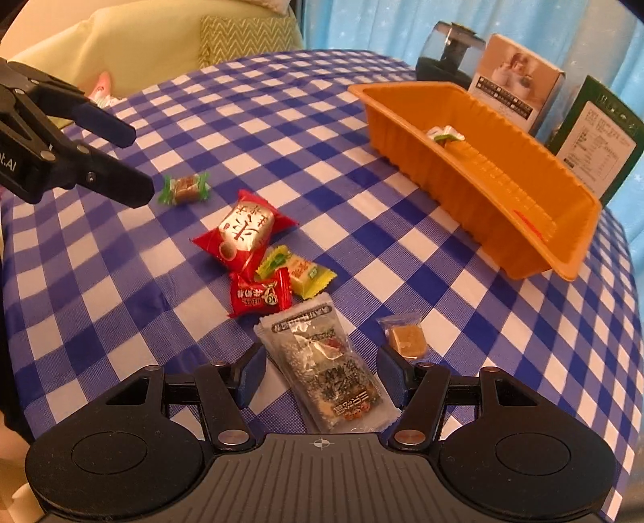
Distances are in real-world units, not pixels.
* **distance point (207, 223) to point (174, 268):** 47 millimeters.
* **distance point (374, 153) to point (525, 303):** 219 millimeters.
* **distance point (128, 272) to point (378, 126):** 264 millimeters.
